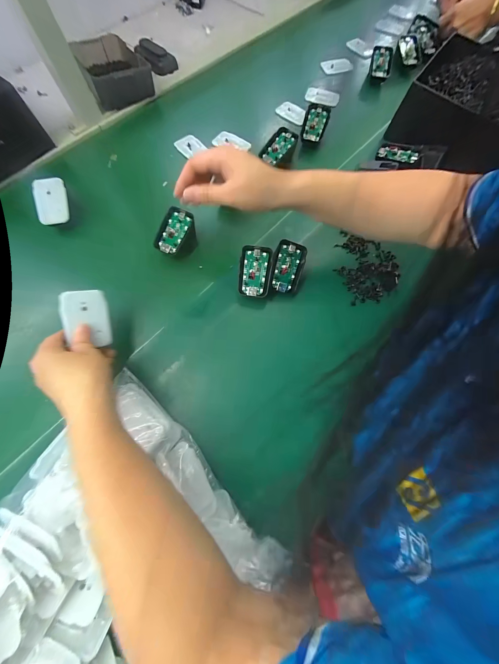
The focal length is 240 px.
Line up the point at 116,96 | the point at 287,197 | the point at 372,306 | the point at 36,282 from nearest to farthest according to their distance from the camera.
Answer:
the point at 287,197
the point at 372,306
the point at 116,96
the point at 36,282

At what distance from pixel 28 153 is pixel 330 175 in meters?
0.510

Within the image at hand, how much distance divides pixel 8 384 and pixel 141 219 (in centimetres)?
63.7

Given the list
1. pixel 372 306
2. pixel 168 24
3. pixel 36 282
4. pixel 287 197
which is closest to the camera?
pixel 287 197

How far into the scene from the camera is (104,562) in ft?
0.519

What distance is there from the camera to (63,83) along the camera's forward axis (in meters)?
0.414

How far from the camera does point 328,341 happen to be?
0.337 m

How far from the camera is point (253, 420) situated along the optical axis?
1.002 feet

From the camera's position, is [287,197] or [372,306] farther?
[372,306]

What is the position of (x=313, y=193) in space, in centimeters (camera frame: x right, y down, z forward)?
(7.1, -15.2, 26.5)

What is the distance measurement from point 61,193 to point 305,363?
445mm

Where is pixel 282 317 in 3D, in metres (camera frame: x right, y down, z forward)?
(0.048, -0.022, 0.354)

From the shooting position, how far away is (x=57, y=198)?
0.367 m

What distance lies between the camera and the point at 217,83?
0.546m

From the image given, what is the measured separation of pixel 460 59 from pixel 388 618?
0.748 metres

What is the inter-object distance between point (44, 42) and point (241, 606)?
725 millimetres

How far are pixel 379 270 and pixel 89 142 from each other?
615 mm

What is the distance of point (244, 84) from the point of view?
0.564 m

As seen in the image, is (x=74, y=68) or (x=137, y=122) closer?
(x=74, y=68)

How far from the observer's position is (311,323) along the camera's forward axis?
34.7 cm

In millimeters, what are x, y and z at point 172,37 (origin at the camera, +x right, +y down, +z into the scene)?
(-183, -700, 572)

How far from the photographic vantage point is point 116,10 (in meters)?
0.846
